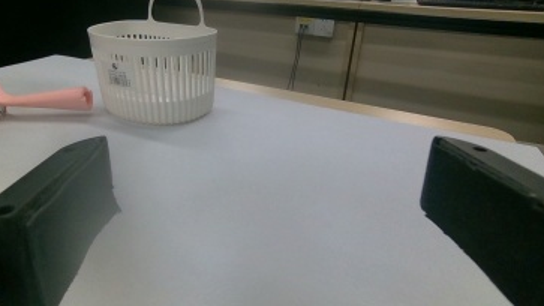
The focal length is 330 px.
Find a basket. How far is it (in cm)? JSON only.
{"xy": [153, 56], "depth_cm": 34.0}
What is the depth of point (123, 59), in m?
0.346
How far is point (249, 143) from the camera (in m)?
0.348
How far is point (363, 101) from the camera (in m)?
1.534
